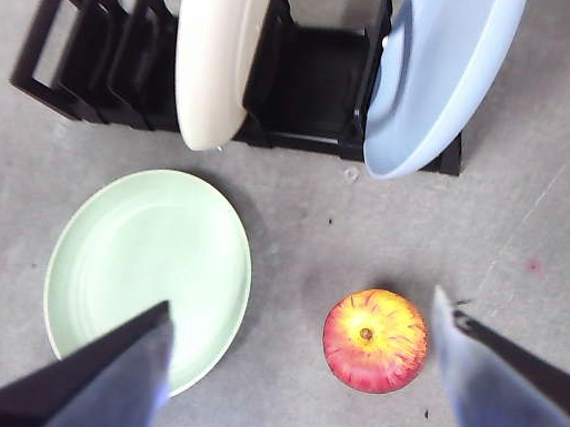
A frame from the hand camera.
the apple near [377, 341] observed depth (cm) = 32.5
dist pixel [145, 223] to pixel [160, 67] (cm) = 15.4
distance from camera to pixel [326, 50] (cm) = 45.4
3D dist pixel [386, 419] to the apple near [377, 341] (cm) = 8.3
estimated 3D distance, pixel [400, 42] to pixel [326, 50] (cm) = 7.3
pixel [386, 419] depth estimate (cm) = 36.8
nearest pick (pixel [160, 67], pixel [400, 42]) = pixel [400, 42]
